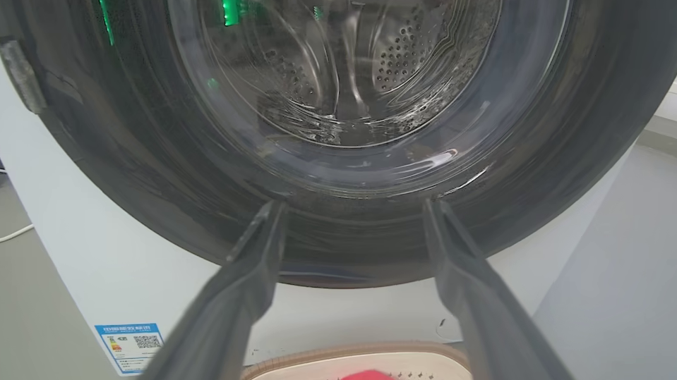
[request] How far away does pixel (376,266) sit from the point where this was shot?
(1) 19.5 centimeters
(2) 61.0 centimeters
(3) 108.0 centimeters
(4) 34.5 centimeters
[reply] 4
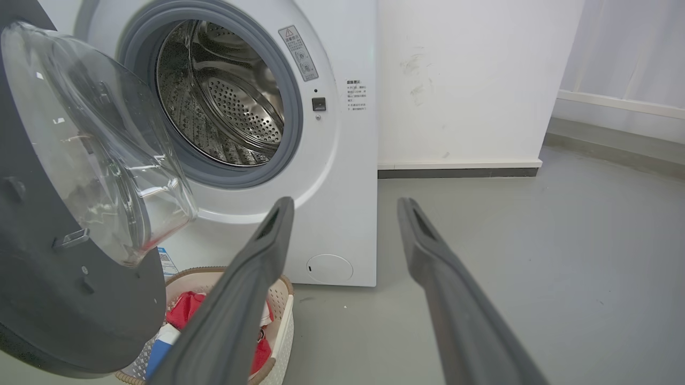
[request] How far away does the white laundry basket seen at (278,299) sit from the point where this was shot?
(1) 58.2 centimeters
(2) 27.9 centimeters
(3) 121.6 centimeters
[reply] 1
